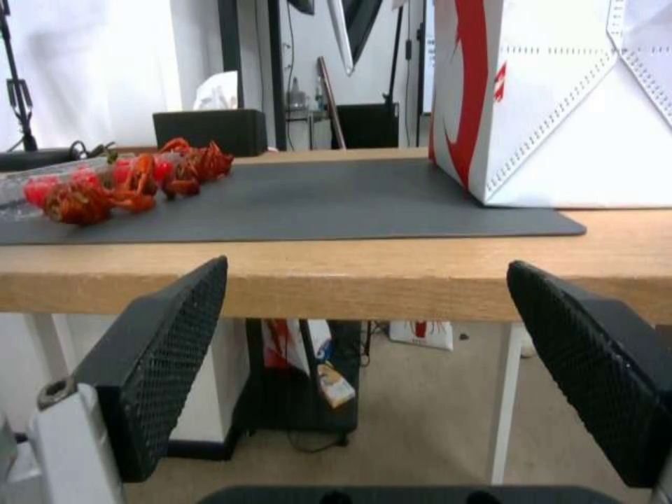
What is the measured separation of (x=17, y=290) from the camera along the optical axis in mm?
218

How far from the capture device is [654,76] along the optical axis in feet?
0.838

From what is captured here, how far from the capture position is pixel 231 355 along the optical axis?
3.919 feet

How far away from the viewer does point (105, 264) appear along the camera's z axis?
0.222 meters

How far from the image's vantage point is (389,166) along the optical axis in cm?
52.7

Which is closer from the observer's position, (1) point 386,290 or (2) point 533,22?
(1) point 386,290

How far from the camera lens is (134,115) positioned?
837 millimetres

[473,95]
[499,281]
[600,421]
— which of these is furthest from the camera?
[473,95]

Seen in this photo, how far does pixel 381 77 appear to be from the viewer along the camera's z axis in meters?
2.683

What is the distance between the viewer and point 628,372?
2.86 inches

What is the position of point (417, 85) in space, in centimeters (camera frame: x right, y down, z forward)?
(60.9, -95.0, 257.9)

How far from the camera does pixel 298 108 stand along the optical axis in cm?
188.8

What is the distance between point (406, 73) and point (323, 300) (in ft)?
8.894

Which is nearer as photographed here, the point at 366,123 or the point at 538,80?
the point at 538,80

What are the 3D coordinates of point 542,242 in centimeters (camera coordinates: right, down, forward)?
(13.2, -0.4, 21.8)

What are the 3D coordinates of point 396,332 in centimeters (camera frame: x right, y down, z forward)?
(29.4, 30.3, 169.0)

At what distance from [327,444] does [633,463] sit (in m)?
1.185

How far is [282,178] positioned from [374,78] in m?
2.444

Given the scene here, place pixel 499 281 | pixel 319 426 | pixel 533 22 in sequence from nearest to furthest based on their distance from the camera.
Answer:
pixel 499 281 < pixel 533 22 < pixel 319 426

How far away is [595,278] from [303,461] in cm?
108.7

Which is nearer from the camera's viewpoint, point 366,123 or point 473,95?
point 473,95

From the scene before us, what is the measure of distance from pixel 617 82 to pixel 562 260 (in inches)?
6.01

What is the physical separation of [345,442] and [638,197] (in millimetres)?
1058
